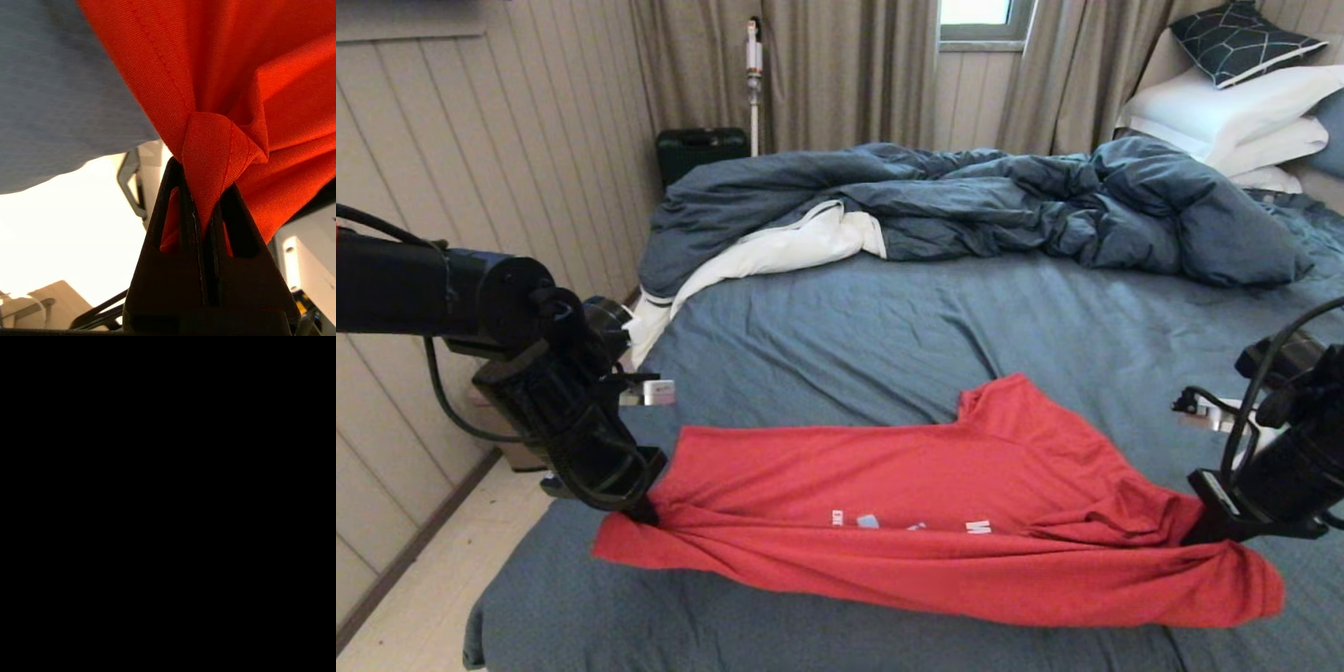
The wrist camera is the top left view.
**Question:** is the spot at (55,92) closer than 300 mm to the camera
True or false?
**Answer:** true

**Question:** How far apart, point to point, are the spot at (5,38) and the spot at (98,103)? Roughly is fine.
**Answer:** 57 mm

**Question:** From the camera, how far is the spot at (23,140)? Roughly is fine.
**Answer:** 185 mm

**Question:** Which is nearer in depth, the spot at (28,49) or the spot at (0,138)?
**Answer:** the spot at (28,49)

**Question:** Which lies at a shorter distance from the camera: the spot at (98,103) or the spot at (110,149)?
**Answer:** the spot at (98,103)

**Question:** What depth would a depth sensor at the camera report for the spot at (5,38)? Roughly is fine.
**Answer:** 142 mm

